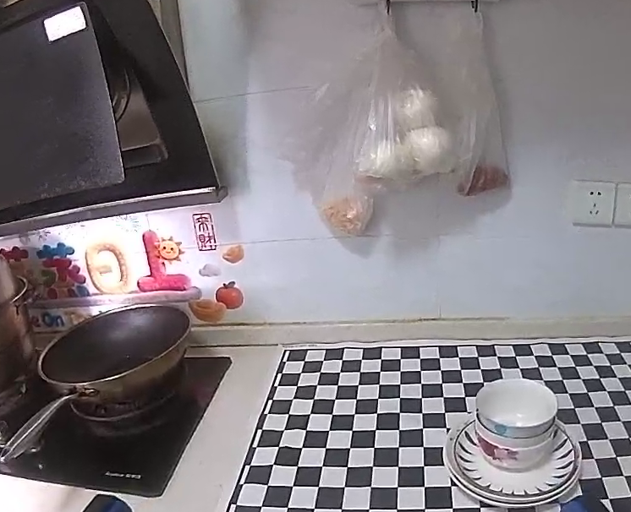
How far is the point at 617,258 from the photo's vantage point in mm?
859

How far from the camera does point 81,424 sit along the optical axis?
2.712 feet

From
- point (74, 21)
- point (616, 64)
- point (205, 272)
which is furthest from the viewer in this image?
point (205, 272)

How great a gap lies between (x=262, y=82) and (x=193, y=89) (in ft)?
0.417

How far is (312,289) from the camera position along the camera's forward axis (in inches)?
39.05

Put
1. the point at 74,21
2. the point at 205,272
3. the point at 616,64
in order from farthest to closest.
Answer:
the point at 205,272 → the point at 616,64 → the point at 74,21

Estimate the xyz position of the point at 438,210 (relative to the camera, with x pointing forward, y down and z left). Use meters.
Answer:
(0.892, -0.083, -0.215)

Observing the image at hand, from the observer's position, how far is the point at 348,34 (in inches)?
31.54

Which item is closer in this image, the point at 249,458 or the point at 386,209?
the point at 249,458

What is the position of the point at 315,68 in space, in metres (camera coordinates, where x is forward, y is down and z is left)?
(0.831, -0.320, 0.003)

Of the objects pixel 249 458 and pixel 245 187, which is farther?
pixel 245 187

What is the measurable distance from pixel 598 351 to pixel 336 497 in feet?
1.943

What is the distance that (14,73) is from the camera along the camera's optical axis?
658 mm

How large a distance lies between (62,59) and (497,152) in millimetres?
689

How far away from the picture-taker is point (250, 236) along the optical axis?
3.176 ft

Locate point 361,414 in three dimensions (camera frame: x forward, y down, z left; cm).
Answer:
(78.4, 24.9, -7.3)

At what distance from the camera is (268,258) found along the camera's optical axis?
3.215 feet

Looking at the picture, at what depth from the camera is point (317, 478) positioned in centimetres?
66.1

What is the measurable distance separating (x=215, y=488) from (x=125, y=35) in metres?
0.656

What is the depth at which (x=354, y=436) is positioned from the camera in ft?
2.417

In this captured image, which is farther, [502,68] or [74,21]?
[502,68]

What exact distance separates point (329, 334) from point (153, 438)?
40.3 centimetres

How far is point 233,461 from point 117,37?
0.644m
